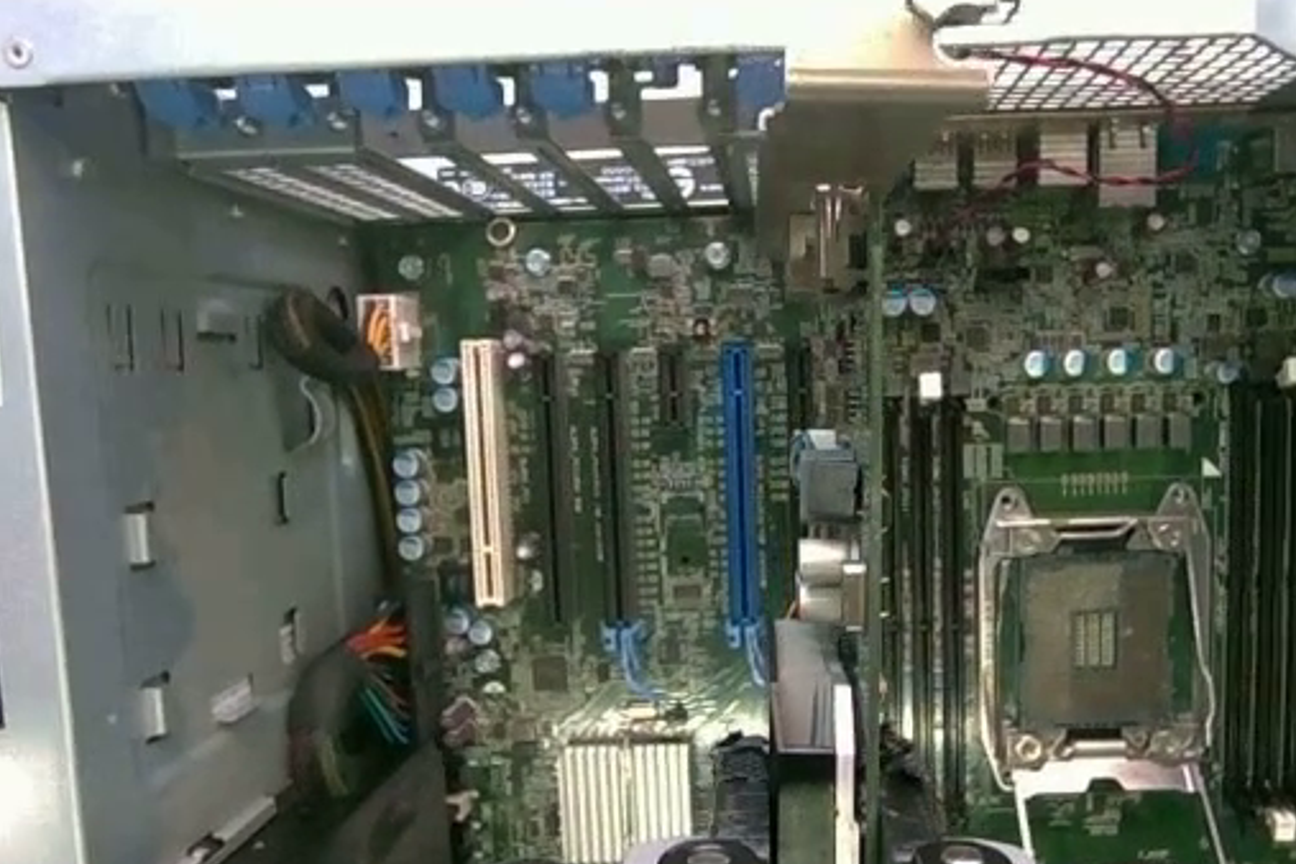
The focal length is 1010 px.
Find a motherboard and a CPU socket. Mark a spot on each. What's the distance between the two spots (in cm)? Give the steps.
Motherboard: pixel (1108, 458), depth ≈ 32.8 cm
CPU socket: pixel (1095, 604), depth ≈ 33.2 cm
Gap in the image plane ≈ 4.8 cm
Depth gap = 33.2 - 32.8 = 0.4 cm
Distance = sqrt(gap in the image plane^2 + depth gap^2) = sqrt(4.8^2 + 0.4^2) = 4.8 cm
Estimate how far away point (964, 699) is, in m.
0.336
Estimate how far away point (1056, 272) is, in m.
0.323
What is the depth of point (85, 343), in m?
0.201
